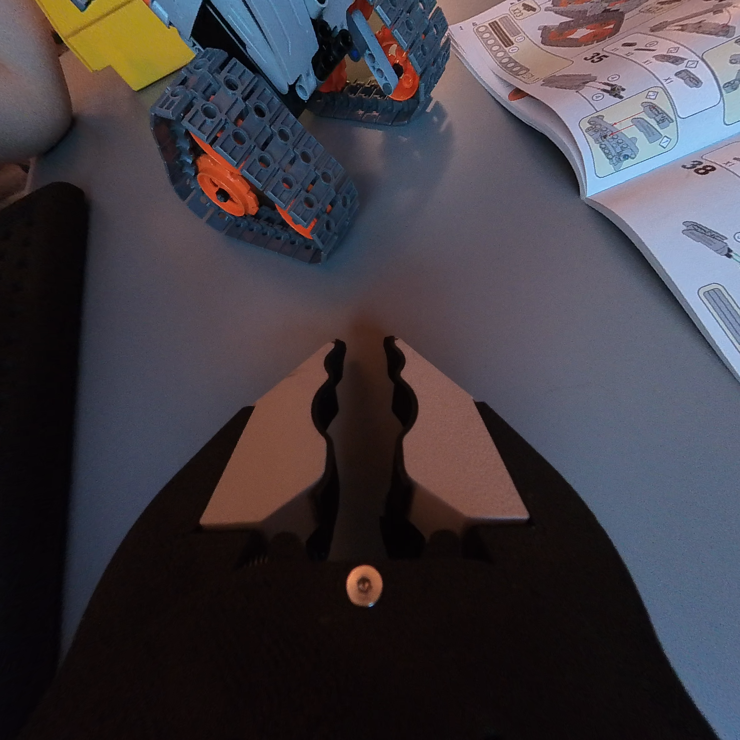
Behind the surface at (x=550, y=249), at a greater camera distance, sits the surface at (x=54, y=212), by 8.5 centimeters.
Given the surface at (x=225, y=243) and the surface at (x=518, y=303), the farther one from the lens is the surface at (x=225, y=243).
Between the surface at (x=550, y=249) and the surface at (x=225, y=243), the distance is 19.7 centimeters.
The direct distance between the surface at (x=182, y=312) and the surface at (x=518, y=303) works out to 19.8 centimeters.
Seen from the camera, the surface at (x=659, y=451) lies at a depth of 11.8 centimeters.
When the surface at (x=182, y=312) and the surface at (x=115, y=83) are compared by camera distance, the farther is the surface at (x=115, y=83).
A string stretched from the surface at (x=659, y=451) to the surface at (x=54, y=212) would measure 40.4 centimeters.
